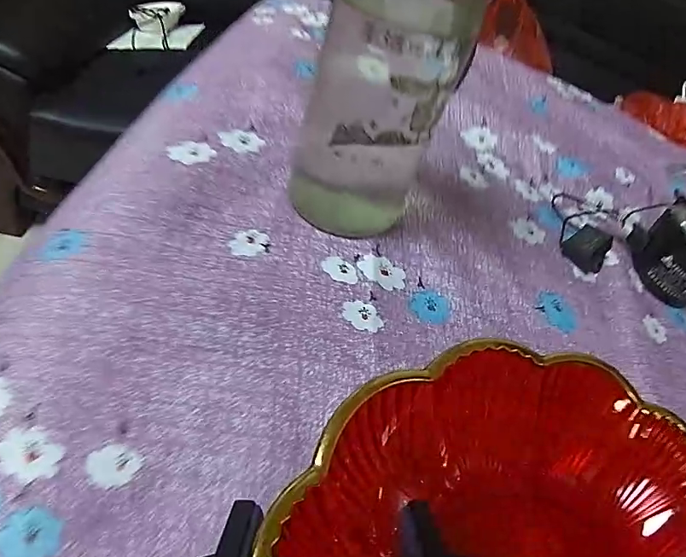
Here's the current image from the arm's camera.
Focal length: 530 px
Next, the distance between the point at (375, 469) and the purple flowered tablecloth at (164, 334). about 5.1 in
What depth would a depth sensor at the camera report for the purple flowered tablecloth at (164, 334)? about 8.5 in
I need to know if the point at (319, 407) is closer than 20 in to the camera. yep
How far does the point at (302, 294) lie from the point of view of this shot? about 9.9 in
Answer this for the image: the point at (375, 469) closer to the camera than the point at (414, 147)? yep
